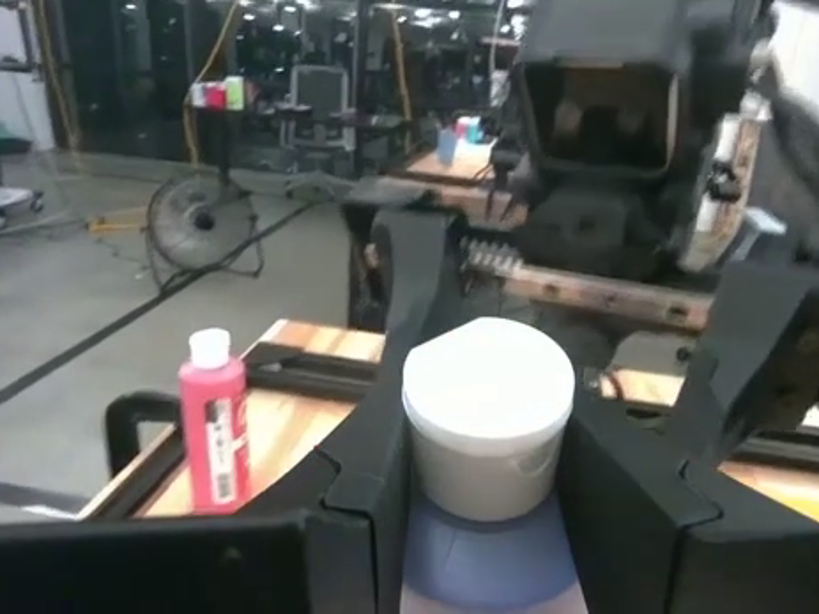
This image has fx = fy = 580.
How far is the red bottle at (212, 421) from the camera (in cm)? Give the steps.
Physical span ≈ 4.6 cm
Edge pixels: (185, 423), (245, 419)
Span in the image = √((245 - 185)² + (423 - 419)²) = 60 px
Depth = focal length · physical span / span in the image = 580 · 4.6 / 60 = 44.5 cm
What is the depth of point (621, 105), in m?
0.159
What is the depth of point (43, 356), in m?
2.307
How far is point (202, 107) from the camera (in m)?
4.110
